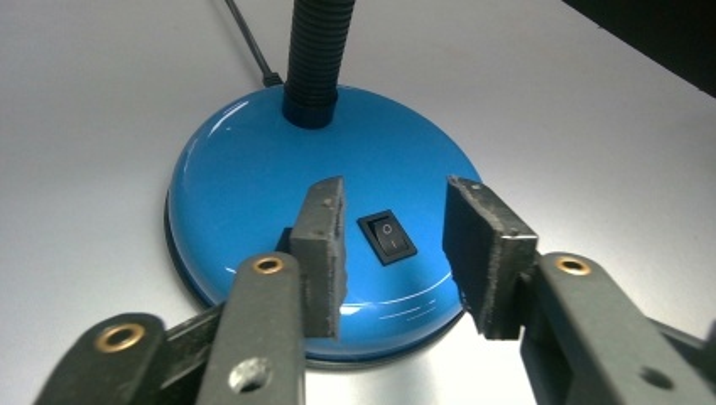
**What's the overall length of the black rocker switch @ (380, 228)?**
0.8in

**Distance of the black rocker switch @ (380, 228) from the lens?**
5.4in

